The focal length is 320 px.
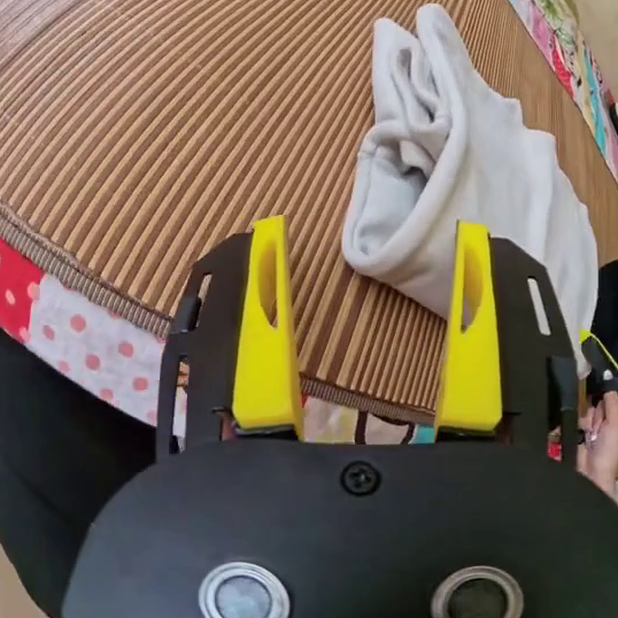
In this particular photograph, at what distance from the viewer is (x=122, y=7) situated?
0.14m

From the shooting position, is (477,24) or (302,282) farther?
(477,24)

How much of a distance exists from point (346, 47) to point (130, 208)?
22.8 cm

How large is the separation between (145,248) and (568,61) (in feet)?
3.92

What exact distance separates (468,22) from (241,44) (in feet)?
1.31

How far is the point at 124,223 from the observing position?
166mm

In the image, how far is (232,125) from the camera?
19.0cm

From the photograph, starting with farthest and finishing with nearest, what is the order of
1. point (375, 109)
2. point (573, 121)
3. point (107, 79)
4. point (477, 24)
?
point (573, 121) > point (477, 24) > point (375, 109) > point (107, 79)

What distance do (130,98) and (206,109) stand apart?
0.166 ft

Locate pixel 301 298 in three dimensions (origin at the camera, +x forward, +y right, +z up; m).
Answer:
(0.216, -0.005, 0.007)

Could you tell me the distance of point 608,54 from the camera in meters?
0.71

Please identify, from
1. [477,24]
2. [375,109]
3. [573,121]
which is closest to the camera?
[375,109]

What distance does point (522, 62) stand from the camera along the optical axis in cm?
40.3

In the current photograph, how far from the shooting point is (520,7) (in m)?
0.44

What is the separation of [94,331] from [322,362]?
142 millimetres

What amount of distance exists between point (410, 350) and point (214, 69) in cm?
26.2

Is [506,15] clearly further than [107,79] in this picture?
Yes

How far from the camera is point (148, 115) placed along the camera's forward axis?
0.543 ft

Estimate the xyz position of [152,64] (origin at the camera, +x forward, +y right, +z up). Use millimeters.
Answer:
(161, -113, 147)

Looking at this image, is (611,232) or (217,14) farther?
(611,232)

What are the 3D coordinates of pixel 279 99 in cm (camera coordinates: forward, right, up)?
(20.3, -2.7, 14.9)

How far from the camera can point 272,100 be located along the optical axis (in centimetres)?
20.0

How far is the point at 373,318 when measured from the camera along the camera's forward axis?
0.24 m
